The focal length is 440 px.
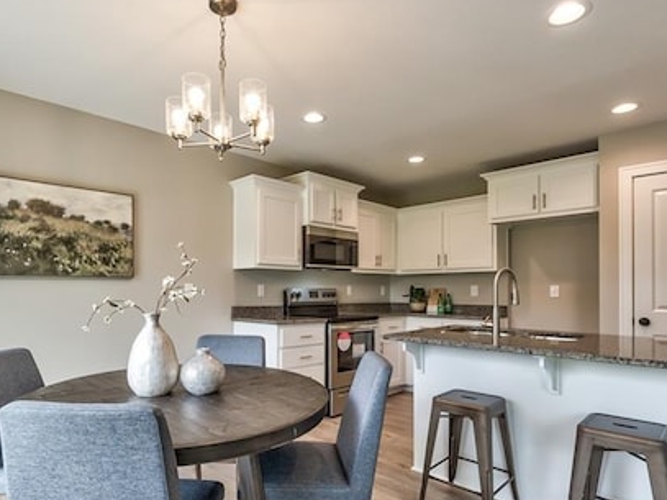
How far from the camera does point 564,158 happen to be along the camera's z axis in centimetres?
408

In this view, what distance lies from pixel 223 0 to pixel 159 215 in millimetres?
1914

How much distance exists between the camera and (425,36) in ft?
7.69

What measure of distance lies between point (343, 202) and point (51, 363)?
3021mm

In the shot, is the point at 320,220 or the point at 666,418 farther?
the point at 320,220

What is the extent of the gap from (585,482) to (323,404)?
1232 millimetres

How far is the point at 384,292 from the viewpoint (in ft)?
19.0

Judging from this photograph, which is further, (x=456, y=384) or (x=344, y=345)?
(x=344, y=345)

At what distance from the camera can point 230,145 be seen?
2023 mm

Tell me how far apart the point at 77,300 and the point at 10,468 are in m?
2.23

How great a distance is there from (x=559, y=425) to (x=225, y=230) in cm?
290

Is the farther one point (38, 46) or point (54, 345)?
point (54, 345)

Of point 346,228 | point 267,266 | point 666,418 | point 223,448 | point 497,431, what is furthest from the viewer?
point 346,228

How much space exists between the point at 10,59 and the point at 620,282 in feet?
14.3

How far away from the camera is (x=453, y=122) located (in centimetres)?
351

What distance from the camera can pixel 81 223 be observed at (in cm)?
295

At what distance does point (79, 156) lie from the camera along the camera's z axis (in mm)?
3020

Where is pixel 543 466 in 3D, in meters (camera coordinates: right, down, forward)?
(1.09, 1.14, 2.31)

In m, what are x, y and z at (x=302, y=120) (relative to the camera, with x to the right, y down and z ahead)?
(-0.25, -0.95, 3.37)

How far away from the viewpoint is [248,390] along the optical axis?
169cm

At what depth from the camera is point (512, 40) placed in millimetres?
2406

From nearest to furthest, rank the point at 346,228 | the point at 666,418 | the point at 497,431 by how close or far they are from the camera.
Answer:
the point at 666,418
the point at 497,431
the point at 346,228

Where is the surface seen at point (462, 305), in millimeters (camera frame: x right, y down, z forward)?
(1477, 667, 5219)
